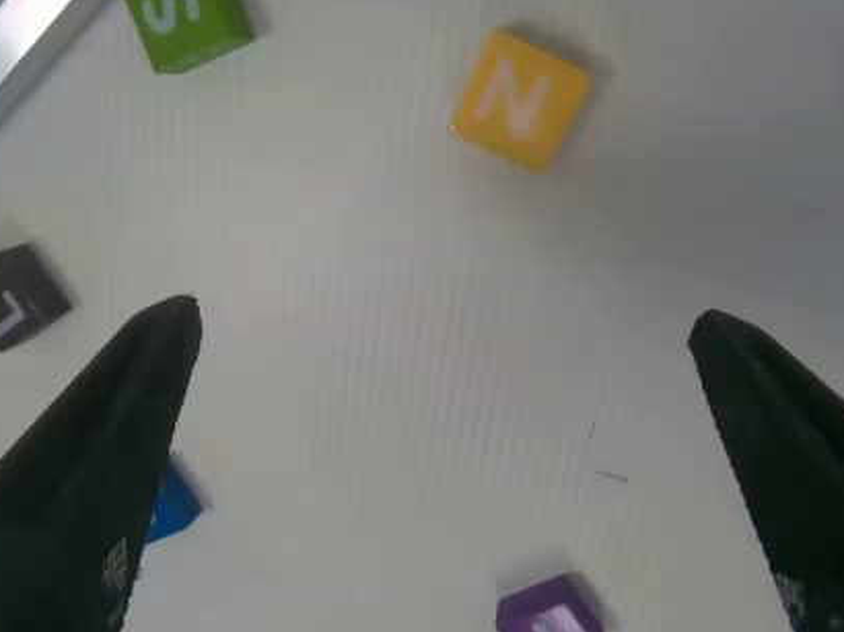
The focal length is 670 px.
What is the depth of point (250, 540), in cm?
27.6
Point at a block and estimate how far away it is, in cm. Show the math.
Pixel: (528, 87)
Edge pixels: (473, 78), (568, 126)
Span in pixels = sqrt((568 - 473)^2 + (126 - 78)^2) = 106 px
Real span ≈ 2.9 cm
Depth = focal length * real span / span in pixels = 670 * 2.9 / 106 = 18.3 cm
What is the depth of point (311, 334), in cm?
23.5
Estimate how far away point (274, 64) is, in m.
0.205
